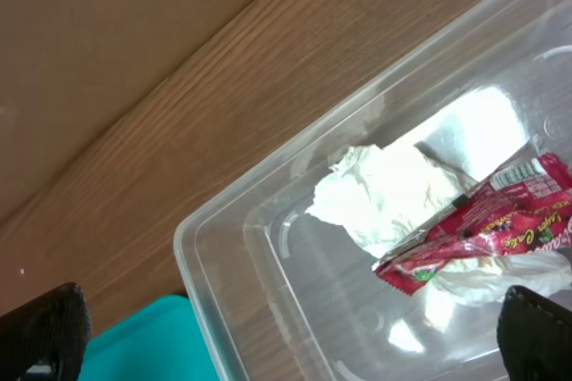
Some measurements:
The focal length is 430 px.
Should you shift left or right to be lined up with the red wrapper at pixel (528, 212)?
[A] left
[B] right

B

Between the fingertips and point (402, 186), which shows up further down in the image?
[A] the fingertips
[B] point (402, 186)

A

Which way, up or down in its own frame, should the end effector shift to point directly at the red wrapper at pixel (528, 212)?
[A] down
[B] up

A

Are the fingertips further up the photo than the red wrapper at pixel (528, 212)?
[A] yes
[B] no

B

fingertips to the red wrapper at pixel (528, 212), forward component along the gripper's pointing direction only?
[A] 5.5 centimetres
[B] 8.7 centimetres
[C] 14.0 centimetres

C

